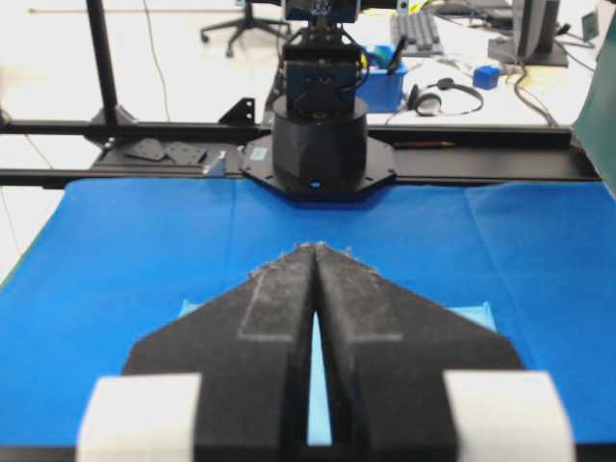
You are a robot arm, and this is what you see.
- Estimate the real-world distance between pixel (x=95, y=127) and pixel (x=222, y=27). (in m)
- Roughly 2.888 m
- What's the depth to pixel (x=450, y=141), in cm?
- Roughly 90.3 cm
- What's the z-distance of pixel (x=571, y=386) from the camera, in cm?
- Roughly 51.5 cm
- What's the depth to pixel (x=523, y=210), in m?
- Roughly 0.757 m
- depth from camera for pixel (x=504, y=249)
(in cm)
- Roughly 68.2 cm
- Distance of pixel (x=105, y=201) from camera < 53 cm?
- No
